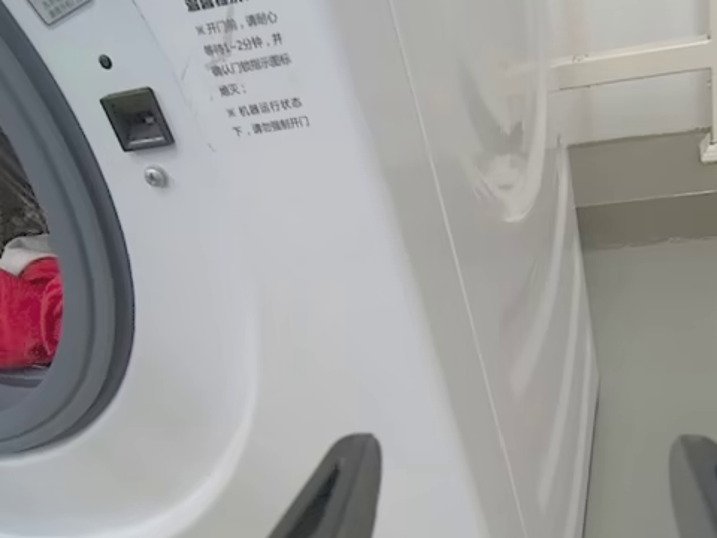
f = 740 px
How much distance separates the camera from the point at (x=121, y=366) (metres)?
The camera is 0.387 metres from the point at (x=121, y=366).
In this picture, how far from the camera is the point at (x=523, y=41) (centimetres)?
Estimated at 48.5 centimetres.
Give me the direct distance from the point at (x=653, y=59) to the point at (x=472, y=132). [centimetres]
Around 75.3 centimetres, point to point.
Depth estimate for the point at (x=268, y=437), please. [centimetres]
The camera is 34.9 centimetres from the point at (x=268, y=437).
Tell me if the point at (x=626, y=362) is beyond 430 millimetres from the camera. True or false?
True
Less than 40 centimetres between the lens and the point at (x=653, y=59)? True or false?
False
